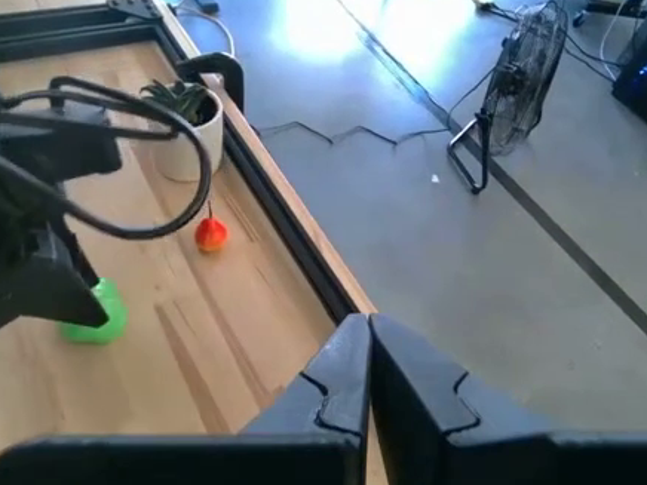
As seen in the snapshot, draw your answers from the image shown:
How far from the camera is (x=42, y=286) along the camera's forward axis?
23.2cm

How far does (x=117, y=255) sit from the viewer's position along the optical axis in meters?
0.454

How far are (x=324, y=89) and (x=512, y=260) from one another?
1.093m

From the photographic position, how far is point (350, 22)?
254.7cm

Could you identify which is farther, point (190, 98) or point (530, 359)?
point (530, 359)

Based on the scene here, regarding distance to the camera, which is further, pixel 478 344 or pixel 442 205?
pixel 442 205

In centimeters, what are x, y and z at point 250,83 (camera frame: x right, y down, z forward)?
(-31.8, -68.8, 208.8)

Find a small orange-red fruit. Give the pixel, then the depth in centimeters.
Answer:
(211, 238), 46.0 centimeters

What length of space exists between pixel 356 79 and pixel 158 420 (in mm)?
2083

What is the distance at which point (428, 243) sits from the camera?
1.683 m

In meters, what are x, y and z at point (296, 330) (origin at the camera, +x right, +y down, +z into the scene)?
(-0.025, 0.080, 0.437)

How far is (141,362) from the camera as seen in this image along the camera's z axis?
1.301ft

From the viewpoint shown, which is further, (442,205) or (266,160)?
(442,205)

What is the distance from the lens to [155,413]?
0.374 metres

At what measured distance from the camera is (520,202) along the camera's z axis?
1.897 meters

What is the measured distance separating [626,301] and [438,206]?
2.429 ft

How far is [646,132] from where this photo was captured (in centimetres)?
235.1

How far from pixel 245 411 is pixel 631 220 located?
2.064 m

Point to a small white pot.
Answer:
(189,122)
